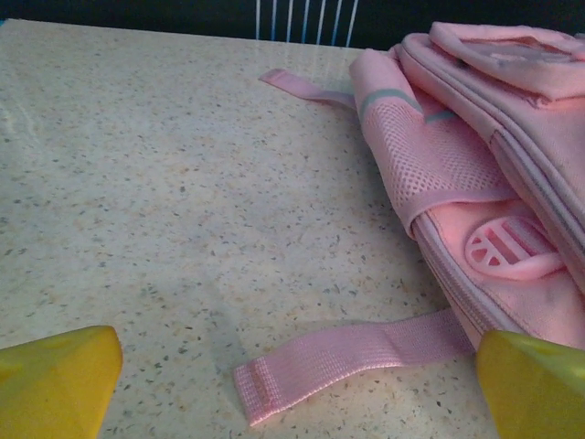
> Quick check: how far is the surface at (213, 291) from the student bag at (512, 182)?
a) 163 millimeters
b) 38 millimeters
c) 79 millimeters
a
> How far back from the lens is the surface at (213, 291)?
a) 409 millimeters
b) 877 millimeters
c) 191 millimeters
c
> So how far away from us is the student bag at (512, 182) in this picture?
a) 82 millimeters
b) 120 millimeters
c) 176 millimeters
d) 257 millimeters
c
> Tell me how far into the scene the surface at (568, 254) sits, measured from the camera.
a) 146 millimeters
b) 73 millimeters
a
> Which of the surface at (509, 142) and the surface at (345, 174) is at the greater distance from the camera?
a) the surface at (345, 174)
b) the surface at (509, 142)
a
